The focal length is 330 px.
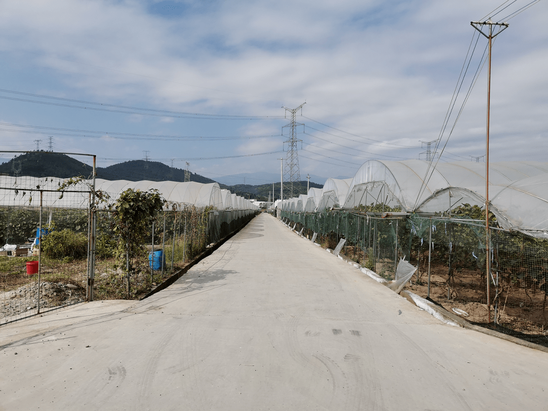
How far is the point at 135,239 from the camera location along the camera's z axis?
7.80 m

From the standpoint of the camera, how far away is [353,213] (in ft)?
46.6

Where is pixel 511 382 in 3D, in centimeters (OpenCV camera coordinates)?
(286, 214, 399)

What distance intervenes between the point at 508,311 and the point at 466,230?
2066mm

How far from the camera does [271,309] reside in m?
6.76

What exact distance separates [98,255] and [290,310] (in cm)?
891

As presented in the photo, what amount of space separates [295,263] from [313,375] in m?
9.02

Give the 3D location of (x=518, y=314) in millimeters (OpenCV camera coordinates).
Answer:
(5254, 2336, 7102)

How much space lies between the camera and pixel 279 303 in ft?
23.6

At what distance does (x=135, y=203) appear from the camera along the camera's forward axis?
7559 mm

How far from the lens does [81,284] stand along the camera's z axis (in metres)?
8.48

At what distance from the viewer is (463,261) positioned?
7.87m

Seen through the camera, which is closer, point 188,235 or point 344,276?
point 344,276

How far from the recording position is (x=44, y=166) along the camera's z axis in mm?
36281

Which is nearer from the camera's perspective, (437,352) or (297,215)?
(437,352)

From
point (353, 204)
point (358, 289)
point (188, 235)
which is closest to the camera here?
point (358, 289)

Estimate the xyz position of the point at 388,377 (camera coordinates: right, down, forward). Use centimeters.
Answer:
(140, 211, 406)

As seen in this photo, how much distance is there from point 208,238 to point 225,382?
13.7 m

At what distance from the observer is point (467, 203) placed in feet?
34.0

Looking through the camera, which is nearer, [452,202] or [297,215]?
[452,202]

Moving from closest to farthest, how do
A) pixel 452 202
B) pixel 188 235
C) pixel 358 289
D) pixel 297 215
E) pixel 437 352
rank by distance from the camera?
pixel 437 352
pixel 358 289
pixel 452 202
pixel 188 235
pixel 297 215

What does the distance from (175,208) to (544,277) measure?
382 inches

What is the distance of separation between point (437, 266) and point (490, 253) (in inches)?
199
